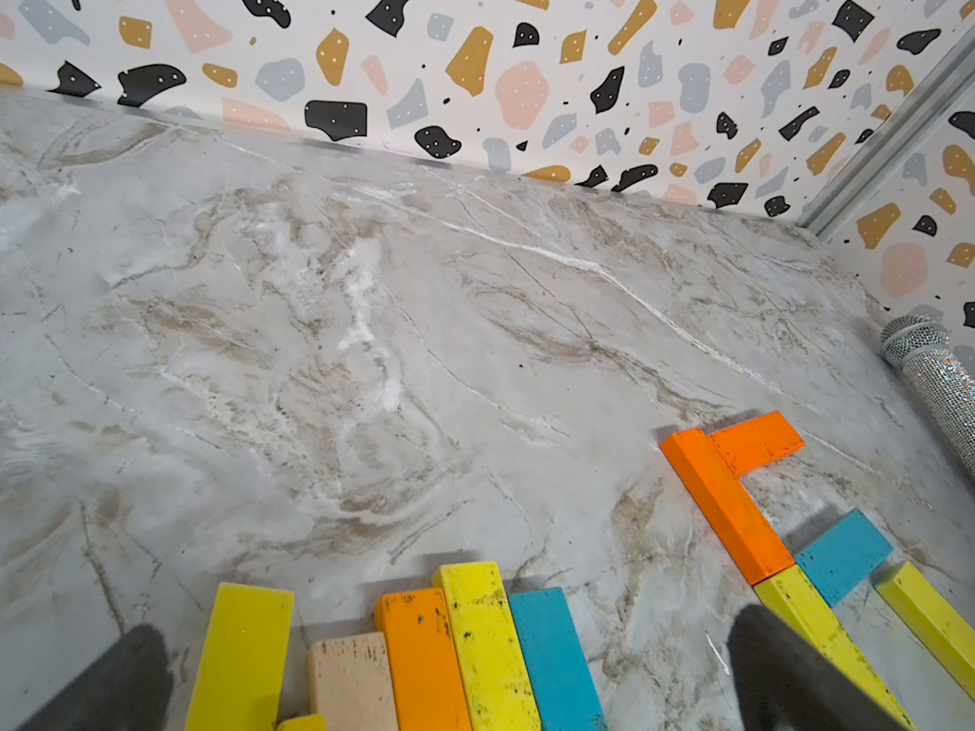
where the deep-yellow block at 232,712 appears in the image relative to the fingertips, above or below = below
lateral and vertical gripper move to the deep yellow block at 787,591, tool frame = 198 mm right, 162 mm down
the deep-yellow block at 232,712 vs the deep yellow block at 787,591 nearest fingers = deep-yellow block
